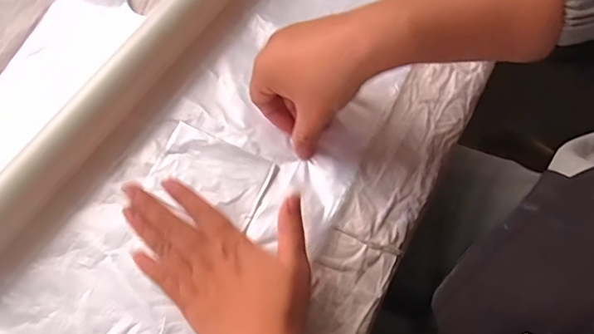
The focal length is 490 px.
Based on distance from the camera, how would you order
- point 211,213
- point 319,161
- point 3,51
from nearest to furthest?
point 211,213, point 319,161, point 3,51

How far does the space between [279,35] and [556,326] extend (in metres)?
0.253

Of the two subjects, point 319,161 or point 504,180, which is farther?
point 504,180

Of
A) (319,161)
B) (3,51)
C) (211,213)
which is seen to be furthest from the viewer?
(3,51)

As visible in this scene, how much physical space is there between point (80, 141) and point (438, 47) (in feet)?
0.911

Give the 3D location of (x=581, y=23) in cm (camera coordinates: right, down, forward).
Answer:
(16.4, -8.3, 28.3)

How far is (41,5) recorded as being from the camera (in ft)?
1.449

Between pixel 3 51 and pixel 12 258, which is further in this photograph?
pixel 3 51

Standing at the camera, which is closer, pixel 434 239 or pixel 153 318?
pixel 153 318

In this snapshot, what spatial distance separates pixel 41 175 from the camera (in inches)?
14.87

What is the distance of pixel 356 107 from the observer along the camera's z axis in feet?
1.289

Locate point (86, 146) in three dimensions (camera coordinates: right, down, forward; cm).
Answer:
(-16.7, -1.6, 38.9)

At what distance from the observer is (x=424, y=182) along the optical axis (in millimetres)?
380

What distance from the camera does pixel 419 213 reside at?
0.374 metres

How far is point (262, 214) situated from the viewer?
0.370 m

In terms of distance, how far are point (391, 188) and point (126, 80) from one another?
8.99 inches

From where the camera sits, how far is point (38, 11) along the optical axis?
439 mm

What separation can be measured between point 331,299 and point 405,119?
0.152 m

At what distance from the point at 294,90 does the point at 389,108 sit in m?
0.097

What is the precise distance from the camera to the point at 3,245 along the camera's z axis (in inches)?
14.20

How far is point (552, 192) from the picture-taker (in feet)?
0.547

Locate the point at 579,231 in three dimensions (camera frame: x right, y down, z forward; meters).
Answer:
(0.091, 0.021, 0.158)

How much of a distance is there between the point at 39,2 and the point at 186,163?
215mm
